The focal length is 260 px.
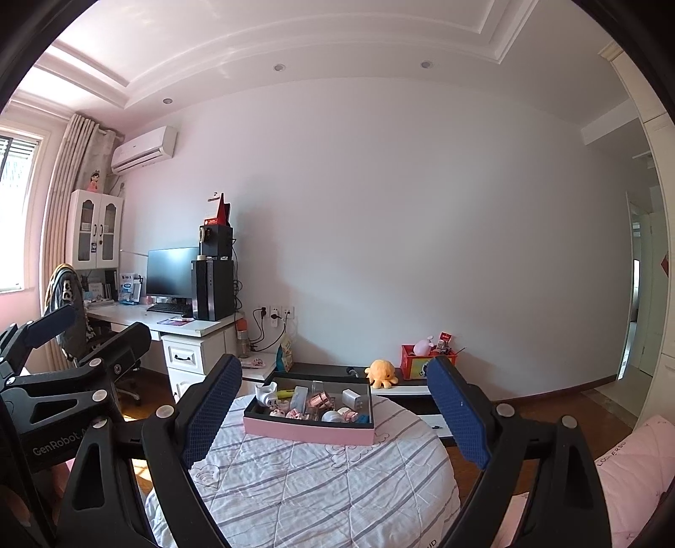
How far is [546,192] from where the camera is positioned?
1.461 metres

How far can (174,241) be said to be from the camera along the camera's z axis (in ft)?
5.858

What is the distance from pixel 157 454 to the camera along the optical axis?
0.166ft

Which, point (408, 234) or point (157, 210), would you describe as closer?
point (408, 234)

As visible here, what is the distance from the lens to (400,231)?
5.304 ft

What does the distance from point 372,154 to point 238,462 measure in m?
1.796

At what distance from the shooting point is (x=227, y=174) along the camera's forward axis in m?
1.709

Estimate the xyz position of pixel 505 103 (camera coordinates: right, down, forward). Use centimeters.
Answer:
(148.6, -160.3, 142.3)

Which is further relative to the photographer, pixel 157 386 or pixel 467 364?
pixel 157 386

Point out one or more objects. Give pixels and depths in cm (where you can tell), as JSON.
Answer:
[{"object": "striped quilt", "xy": [317, 485], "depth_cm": 35.0}, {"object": "doorway", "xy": [641, 304]}]

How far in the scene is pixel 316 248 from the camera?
1.674m

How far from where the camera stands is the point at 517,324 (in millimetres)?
1560

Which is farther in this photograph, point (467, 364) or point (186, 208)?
point (186, 208)

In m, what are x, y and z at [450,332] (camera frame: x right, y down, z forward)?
(0.800, 0.296, 1.618)

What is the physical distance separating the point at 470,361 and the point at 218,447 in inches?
67.35

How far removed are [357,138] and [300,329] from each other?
138.6 cm

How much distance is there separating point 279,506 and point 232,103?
2471mm

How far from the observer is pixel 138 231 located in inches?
72.18
